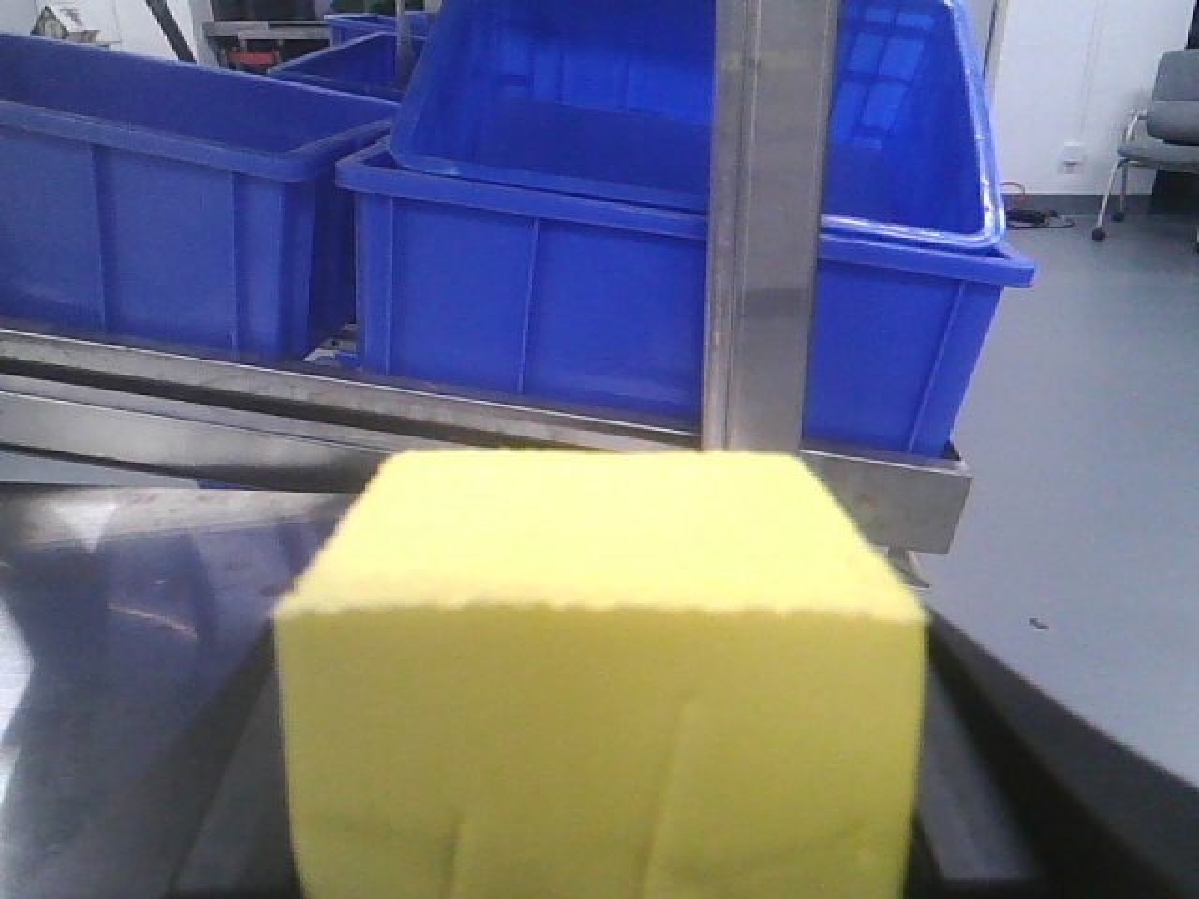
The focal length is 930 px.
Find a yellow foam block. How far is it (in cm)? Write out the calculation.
Location: (581, 675)
Edge pixels: (281, 675), (922, 675)
Size in the image = 922 - 281 = 641 px
Real size ≈ 5.1 cm
Distance = focal length * real size / size in the image = 930 * 5.1 / 641 = 7.4 cm
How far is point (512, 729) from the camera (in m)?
0.075
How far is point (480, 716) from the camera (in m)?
0.074
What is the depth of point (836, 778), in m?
0.077
